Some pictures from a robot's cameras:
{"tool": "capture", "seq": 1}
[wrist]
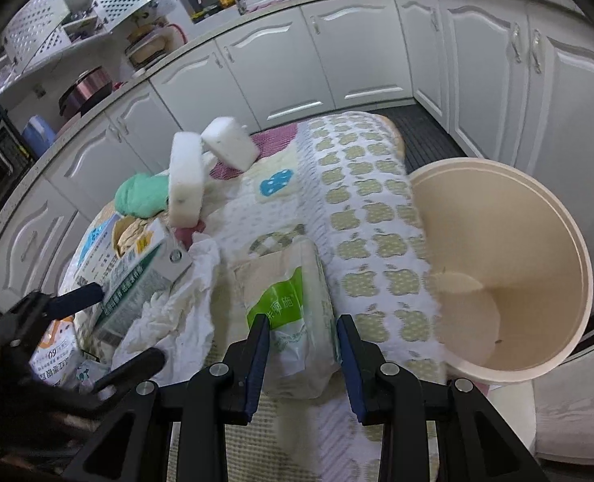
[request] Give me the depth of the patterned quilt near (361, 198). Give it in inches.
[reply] 6.8
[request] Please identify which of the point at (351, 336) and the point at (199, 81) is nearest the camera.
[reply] point at (351, 336)
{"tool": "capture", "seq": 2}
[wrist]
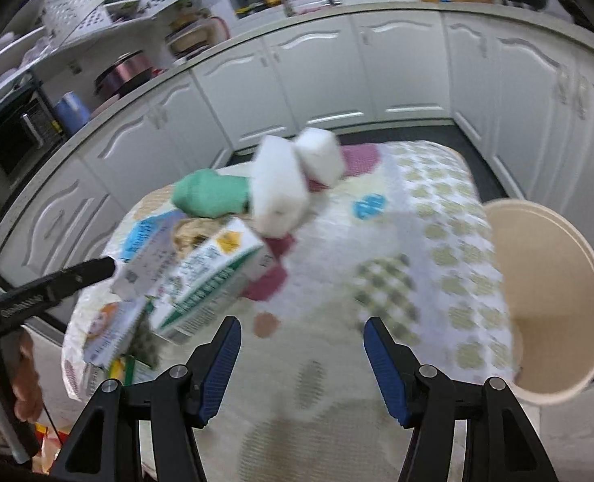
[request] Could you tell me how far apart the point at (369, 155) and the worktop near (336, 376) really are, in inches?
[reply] 9.4
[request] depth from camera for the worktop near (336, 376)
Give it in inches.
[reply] 5.6
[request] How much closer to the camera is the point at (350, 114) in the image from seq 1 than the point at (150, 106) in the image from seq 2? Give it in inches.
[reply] 23.4
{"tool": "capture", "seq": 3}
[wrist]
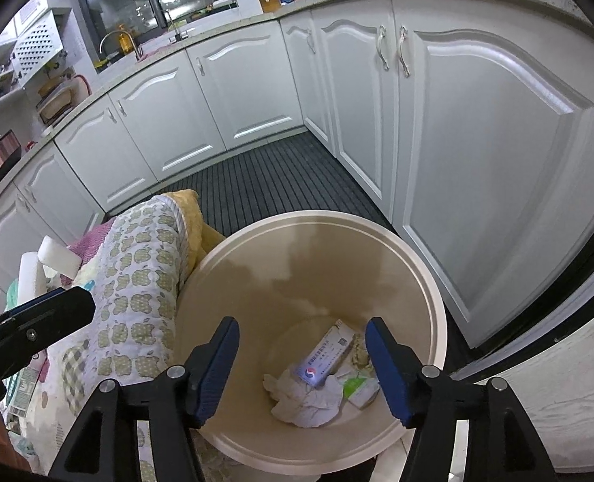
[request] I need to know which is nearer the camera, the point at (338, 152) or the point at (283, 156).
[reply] point at (338, 152)
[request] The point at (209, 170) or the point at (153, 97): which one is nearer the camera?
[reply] point at (153, 97)
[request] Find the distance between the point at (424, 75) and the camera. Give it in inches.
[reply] 13.0
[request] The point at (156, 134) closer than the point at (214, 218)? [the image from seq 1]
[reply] no
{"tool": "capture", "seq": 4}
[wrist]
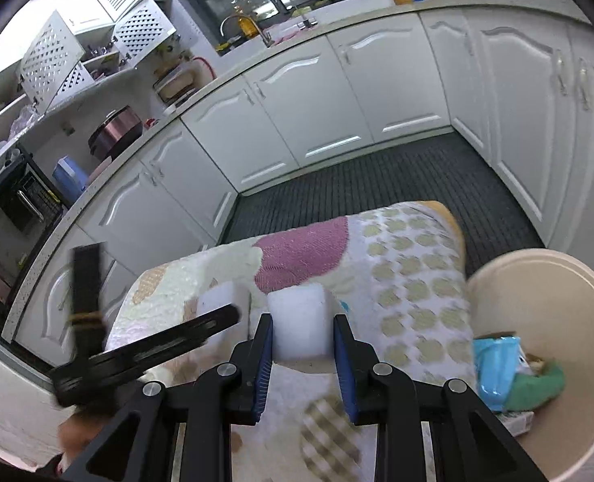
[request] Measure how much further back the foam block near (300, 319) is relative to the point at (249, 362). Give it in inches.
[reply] 0.8
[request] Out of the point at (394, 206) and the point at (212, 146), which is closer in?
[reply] point at (394, 206)
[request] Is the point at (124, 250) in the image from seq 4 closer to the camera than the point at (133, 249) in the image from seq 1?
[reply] no
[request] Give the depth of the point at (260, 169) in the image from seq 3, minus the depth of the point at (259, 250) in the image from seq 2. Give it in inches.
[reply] 40.0
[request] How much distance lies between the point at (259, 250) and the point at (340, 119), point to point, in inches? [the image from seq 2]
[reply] 52.5
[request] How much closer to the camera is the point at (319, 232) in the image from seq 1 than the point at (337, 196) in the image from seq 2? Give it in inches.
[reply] 3.1
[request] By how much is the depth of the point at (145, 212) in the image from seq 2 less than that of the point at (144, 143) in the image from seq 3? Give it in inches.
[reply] 28.2
